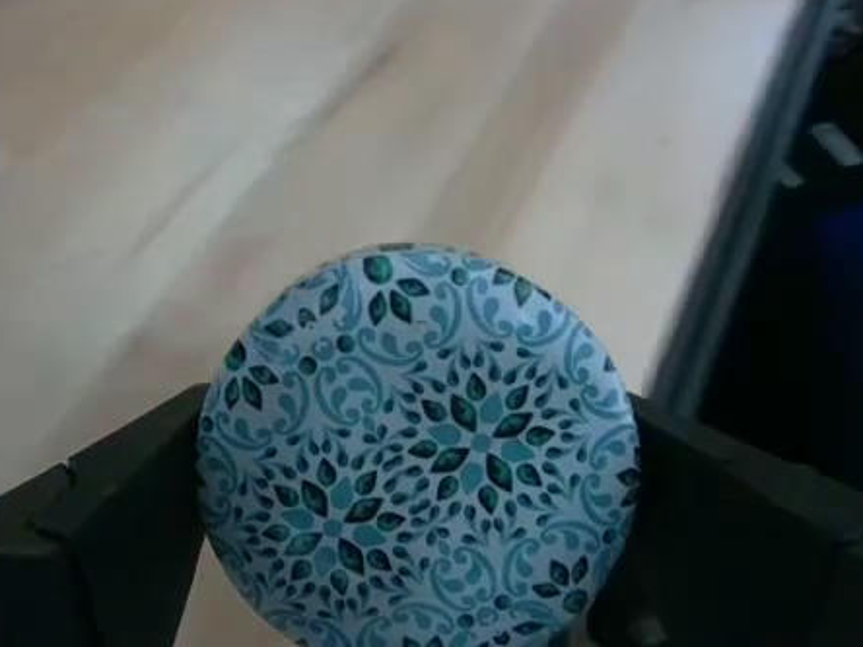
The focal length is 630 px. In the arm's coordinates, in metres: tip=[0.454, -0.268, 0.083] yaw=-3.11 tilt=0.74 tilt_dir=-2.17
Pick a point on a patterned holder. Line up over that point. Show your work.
Patterned holder: at (420, 469)
Where the gripper would land: (409, 413)
Gap right in the picture ~ -0.012 m
Gap up in the picture ~ -0.009 m
Picture right, in the arm's axes = (cos(yaw), sin(yaw)) = (cos(-3.11), sin(-3.11)) = (-1.000, -0.032)
Picture up, in the arm's axes = (-sin(yaw), cos(yaw)) = (0.032, -1.000)
Move = gap right * picture right + gap up * picture up = -0.012 * (-1.000, -0.032) + (-0.009) * (0.032, -1.000) = (0.012, 0.009) m
Target = tip + move = (0.454, -0.268) + (0.012, 0.009) = (0.466, -0.259) m
Length of the move = sqrt(0.012**2 + 0.009**2) = 0.015 m
Lined up already (within 0.02 m)? 0.015 < 0.02, so yes
